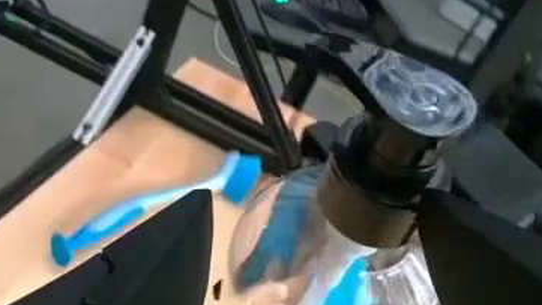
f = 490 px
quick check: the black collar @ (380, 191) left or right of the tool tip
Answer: right
